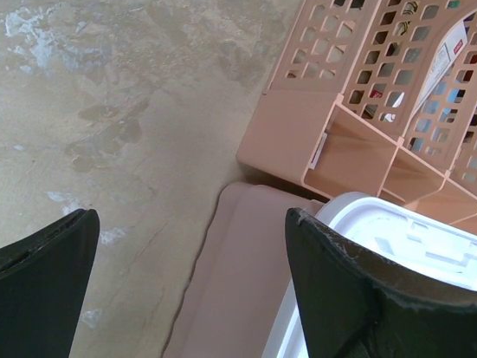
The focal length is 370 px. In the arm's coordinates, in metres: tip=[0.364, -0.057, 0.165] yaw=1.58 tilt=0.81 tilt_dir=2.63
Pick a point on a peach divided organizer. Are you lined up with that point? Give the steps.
Peach divided organizer: pixel (404, 107)
Where the gripper would land, going straight down: (105, 160)
Gap right in the image ≈ 0.225 m
Gap up in the image ≈ 0.040 m
Image right, in the arm's axes = (cos(yaw), sin(yaw)) = (cos(1.58), sin(1.58)) = (-0.009, 1.000)
Image up, in the arm's axes = (-sin(yaw), cos(yaw)) = (-1.000, -0.009)
Move = gap right × image right + gap up × image up = 0.225 × (-0.009, 1.000) + 0.040 × (-1.000, -0.009) = (-0.042, 0.225) m
New position = tip + move = (0.364, -0.057) + (-0.042, 0.225) = (0.322, 0.168) m
Distance to move = √((-0.042)² + 0.225²) = 0.229 m
Lined up (within 0.02 m)? 0.229 ≥ 0.02, so no
